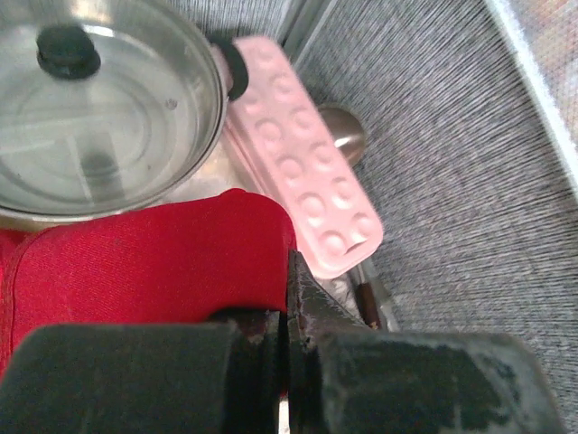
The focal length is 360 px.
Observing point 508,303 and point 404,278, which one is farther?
point 404,278

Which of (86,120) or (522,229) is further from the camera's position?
(86,120)

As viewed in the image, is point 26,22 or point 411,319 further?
point 411,319

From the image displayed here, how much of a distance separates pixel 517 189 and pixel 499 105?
77mm

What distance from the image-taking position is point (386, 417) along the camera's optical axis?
0.03 metres

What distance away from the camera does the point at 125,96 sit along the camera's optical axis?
407 mm

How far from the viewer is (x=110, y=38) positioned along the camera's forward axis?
0.39m

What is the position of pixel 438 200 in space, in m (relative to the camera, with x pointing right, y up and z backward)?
(0.166, 0.021, -0.399)

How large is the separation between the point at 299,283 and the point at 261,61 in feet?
1.25

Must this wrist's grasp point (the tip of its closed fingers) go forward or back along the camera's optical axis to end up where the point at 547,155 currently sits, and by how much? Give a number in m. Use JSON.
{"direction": "forward", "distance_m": 0.139}

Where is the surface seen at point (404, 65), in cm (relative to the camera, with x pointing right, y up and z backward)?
(12.6, 17.1, -39.2)

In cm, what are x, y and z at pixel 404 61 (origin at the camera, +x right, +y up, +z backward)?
(12.5, 17.4, -39.0)

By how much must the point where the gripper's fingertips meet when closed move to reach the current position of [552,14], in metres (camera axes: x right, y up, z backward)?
(0.171, 0.147, -0.073)

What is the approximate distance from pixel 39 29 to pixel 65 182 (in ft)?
0.53

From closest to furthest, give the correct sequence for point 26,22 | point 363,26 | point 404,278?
1. point 26,22
2. point 363,26
3. point 404,278

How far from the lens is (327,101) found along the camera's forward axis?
51.9 cm

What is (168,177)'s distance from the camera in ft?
1.22

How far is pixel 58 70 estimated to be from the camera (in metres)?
0.28

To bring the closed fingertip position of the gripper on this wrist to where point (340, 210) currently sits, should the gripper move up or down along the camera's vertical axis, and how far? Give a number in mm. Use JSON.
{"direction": "up", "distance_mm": 28}

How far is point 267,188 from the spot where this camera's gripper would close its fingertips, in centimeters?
25.2

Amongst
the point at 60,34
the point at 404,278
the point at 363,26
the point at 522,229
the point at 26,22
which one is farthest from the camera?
the point at 404,278

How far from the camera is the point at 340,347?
0.03 m

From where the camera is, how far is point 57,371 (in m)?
0.03

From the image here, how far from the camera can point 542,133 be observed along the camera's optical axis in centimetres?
28.6

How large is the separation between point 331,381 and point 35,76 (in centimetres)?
46.7

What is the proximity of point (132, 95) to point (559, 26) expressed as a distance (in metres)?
0.40

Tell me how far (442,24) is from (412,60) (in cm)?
4.7
